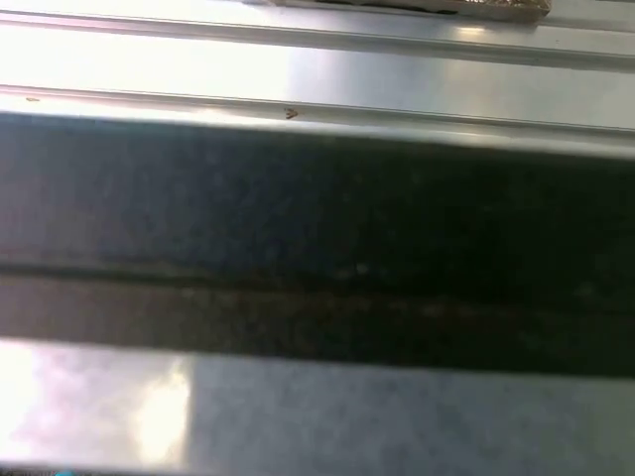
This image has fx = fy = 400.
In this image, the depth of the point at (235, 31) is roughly 0.205 metres.
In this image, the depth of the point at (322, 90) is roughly 0.204 metres.
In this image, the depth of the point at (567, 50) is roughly 0.205 metres.
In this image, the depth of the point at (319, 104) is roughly 0.204 metres.
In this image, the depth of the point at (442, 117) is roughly 0.204 metres.
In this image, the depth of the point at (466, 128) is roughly 0.205 metres.
